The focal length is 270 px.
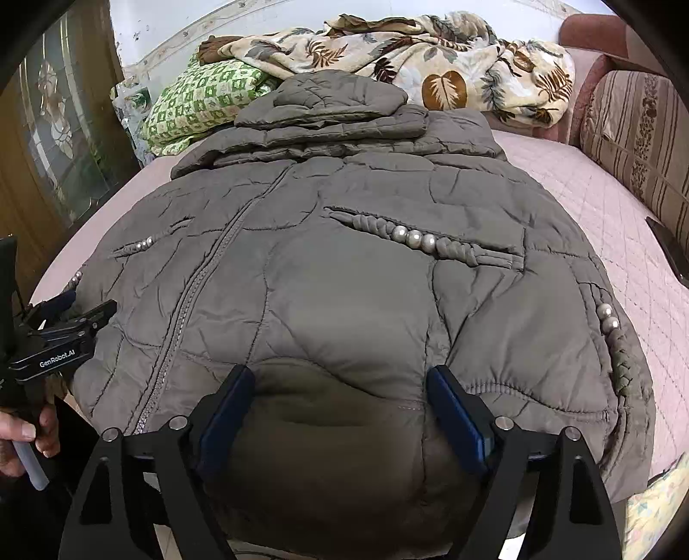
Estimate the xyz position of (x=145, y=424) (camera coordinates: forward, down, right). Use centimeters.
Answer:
(9.4, 6.3, -9.7)

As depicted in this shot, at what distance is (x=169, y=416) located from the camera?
0.311 ft

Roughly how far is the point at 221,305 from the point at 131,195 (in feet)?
2.146

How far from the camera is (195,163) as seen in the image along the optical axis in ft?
1.049

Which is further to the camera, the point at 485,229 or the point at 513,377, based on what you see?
the point at 485,229

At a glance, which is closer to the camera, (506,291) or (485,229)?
(506,291)

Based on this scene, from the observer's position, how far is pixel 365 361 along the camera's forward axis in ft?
0.332

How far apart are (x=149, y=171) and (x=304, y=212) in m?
0.791

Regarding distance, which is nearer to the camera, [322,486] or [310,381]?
[322,486]

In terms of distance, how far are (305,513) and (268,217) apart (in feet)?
0.596

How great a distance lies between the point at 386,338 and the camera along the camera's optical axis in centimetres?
10.6

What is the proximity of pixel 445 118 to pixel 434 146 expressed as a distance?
0.103m

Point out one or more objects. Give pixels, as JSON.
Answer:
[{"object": "leaf-print blanket", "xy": [431, 65]}, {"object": "striped cushion", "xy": [637, 142]}]

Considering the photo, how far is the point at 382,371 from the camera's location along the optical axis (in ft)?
0.326

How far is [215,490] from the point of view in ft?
0.248

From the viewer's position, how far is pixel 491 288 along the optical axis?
114 millimetres

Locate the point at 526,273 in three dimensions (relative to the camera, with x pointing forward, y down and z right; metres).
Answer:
(0.117, -0.013, 0.100)

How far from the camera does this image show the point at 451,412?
0.257 feet
